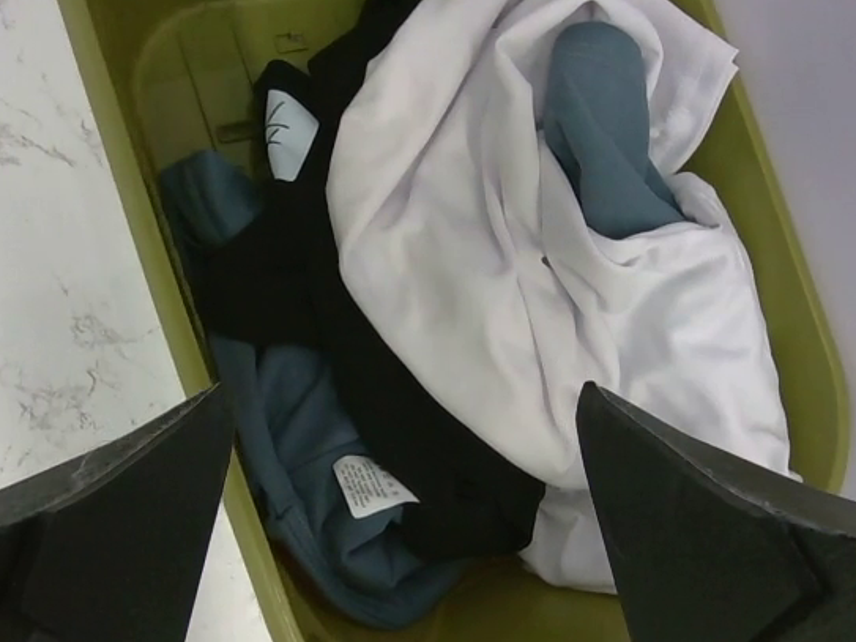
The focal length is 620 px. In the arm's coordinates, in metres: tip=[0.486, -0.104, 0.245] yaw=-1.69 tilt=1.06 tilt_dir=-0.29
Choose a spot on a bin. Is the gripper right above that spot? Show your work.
Bin: at (177, 18)
Where the gripper would land: (317, 410)
Gap right in the image ≈ -0.076 m
Gap up in the image ≈ 0.215 m
Image right, in the arm's axes = (cos(yaw), sin(yaw)) = (cos(-1.69), sin(-1.69)) = (-0.119, -0.993)
Image up, in the arm's axes = (-sin(yaw), cos(yaw)) = (0.993, -0.119)
Move = gap right · image right + gap up · image up = -0.076 · (-0.119, -0.993) + 0.215 · (0.993, -0.119) = (0.223, 0.050) m
New position = tip + move = (0.486, -0.104) + (0.223, 0.050) = (0.709, -0.054) m
Distance to move = √(0.223² + 0.050²) = 0.229 m
Lined up (within 0.02 m)? 0.229 ≥ 0.02, so no
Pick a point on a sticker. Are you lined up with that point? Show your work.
Sticker: at (372, 491)
Where the gripper would land: (317, 410)
Gap right in the image ≈ 0.020 m
Gap up in the image ≈ -0.034 m
Image right, in the arm's axes = (cos(yaw), sin(yaw)) = (cos(-1.69), sin(-1.69)) = (-0.119, -0.993)
Image up, in the arm's axes = (-sin(yaw), cos(yaw)) = (0.993, -0.119)
Move = gap right · image right + gap up · image up = 0.020 · (-0.119, -0.993) + (-0.034) · (0.993, -0.119) = (-0.036, -0.016) m
New position = tip + move = (0.486, -0.104) + (-0.036, -0.016) = (0.450, -0.120) m
Distance to move = √((-0.036)² + (-0.016)²) = 0.039 m
Lined up (within 0.02 m)? 0.039 ≥ 0.02, so no
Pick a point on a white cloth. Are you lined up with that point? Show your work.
White cloth: at (473, 262)
Where the gripper would land: (317, 410)
Gap right in the image ≈ 0.065 m
Gap up in the image ≈ 0.066 m
Image right, in the arm's axes = (cos(yaw), sin(yaw)) = (cos(-1.69), sin(-1.69)) = (-0.119, -0.993)
Image up, in the arm's axes = (-sin(yaw), cos(yaw)) = (0.993, -0.119)
Move = gap right · image right + gap up · image up = 0.065 · (-0.119, -0.993) + 0.066 · (0.993, -0.119) = (0.058, -0.072) m
New position = tip + move = (0.486, -0.104) + (0.058, -0.072) = (0.544, -0.176) m
Distance to move = √(0.058² + (-0.072)²) = 0.092 m
Lined up (within 0.02 m)? 0.092 ≥ 0.02, so no
